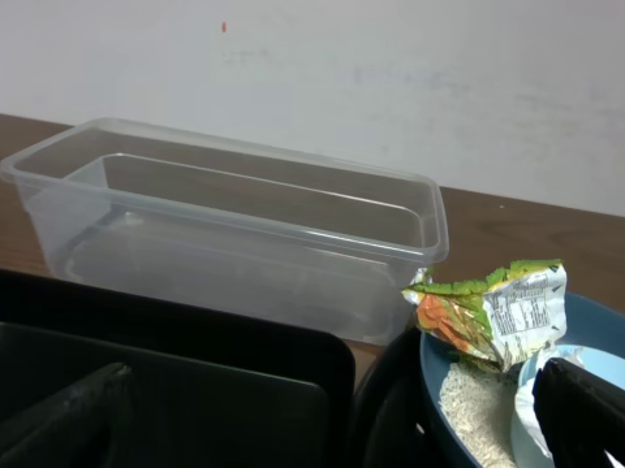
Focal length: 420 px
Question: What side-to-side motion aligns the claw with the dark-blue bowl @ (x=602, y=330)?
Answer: The lateral move that lines the hand up with the dark-blue bowl @ (x=602, y=330) is 20.9 cm to the right.

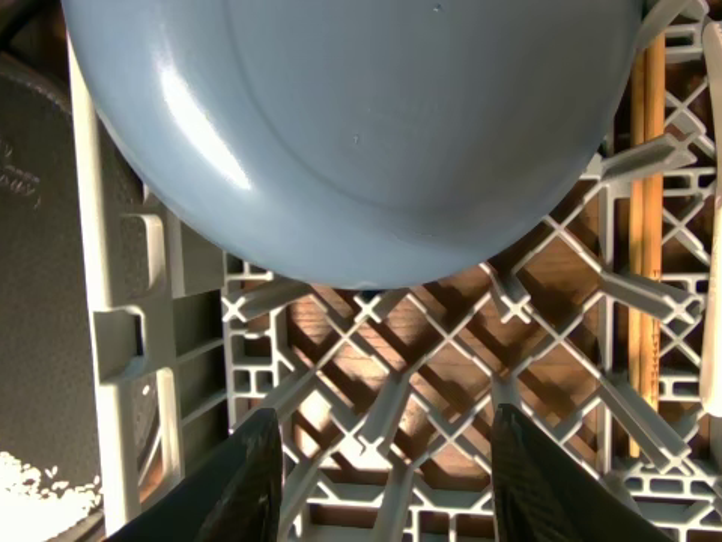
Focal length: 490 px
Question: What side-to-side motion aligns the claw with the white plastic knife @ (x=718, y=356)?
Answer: The lateral move that lines the hand up with the white plastic knife @ (x=718, y=356) is 14.7 cm to the right.

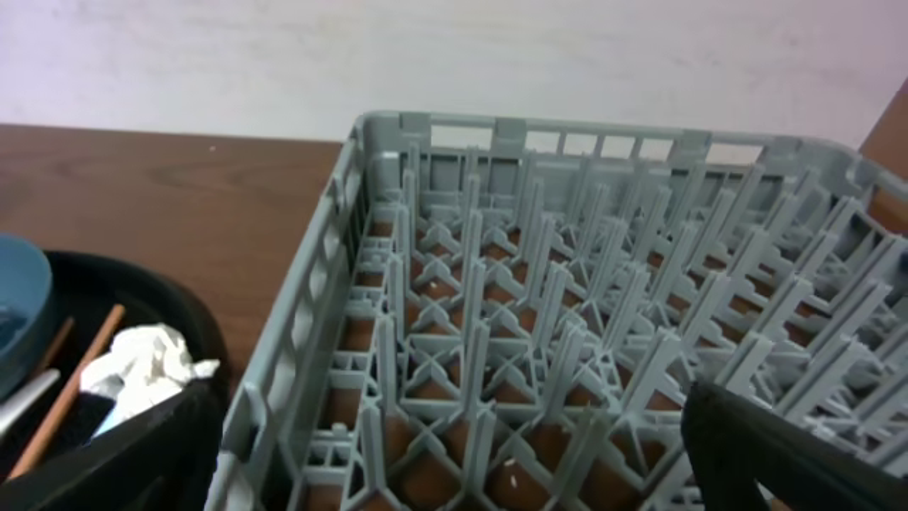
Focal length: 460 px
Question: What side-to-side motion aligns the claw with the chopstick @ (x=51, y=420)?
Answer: The lateral move that lines the hand up with the chopstick @ (x=51, y=420) is 24.9 cm to the left.

